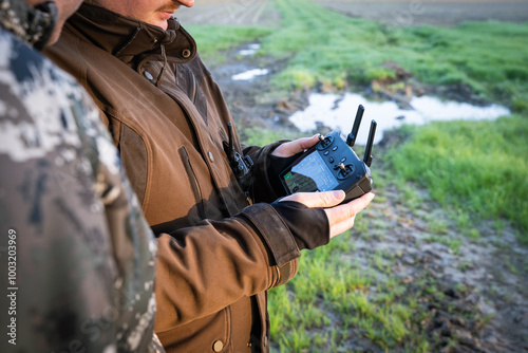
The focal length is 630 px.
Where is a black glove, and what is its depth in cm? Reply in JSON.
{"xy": [304, 223], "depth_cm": 99.8}
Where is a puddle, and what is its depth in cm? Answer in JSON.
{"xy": [384, 114], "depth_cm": 435.4}
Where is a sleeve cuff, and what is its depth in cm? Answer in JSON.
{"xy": [272, 233], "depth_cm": 96.8}
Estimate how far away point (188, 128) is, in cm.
106.3
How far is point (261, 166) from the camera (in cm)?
129.9
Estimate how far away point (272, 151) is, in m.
1.323
